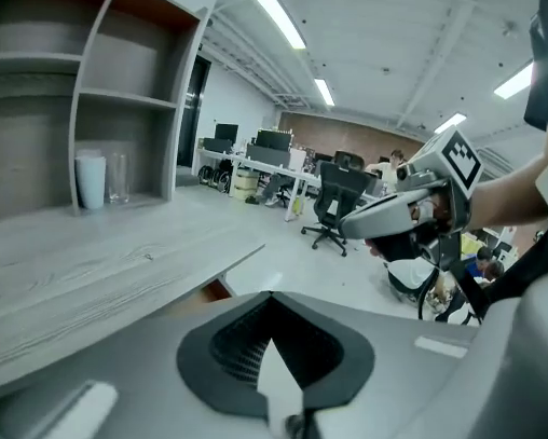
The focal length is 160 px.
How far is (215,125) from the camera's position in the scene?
10.845 ft

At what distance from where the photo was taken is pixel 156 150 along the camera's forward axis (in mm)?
414

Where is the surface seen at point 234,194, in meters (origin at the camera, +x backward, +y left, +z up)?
(-3.030, 0.758, 0.477)

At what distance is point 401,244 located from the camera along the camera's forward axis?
189 millimetres

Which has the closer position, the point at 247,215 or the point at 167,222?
the point at 167,222

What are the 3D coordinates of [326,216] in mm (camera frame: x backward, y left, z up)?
(-1827, -606, 35)

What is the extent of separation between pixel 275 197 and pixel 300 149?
1.057 meters

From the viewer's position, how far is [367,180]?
4.704ft

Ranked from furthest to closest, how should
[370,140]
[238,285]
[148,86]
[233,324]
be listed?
1. [370,140]
2. [238,285]
3. [148,86]
4. [233,324]

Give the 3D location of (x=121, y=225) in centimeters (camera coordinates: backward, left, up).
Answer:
(-26.7, 32.5, -1.8)

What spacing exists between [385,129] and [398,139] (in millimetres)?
436

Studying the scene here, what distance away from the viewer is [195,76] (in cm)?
238.4

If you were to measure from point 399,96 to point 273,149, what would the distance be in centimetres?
296.8

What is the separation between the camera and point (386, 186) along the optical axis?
5.932 ft

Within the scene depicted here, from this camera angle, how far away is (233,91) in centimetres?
324.1

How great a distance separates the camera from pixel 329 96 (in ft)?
9.635

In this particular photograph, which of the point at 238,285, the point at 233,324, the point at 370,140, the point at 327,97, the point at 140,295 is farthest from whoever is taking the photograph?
the point at 370,140

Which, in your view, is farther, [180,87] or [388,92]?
[388,92]

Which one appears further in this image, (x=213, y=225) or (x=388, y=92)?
(x=388, y=92)

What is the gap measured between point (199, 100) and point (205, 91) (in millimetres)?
271

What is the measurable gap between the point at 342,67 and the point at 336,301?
367.0cm

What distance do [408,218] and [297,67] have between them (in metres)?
3.970

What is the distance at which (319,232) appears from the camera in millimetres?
2215
